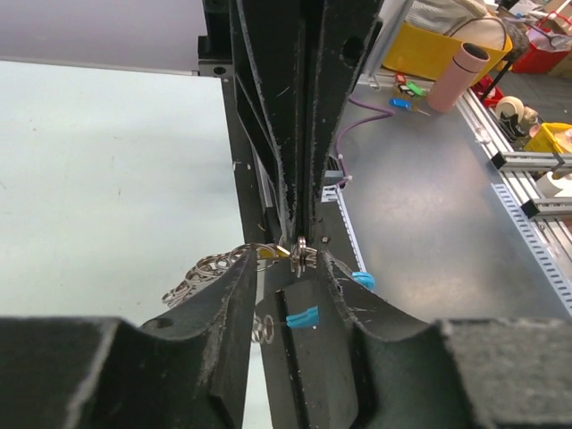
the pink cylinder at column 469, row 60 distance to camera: 69.3 centimetres
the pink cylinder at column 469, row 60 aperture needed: 6.0 centimetres
